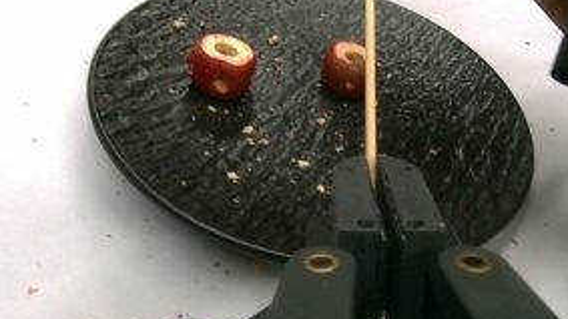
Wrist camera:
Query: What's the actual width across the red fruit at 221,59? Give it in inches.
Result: approx. 1.1 in
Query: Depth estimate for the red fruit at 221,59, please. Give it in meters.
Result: approx. 0.191 m
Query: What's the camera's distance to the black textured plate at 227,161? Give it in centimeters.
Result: approx. 17.5 cm
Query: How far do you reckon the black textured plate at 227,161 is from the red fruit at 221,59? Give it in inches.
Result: approx. 1.9 in
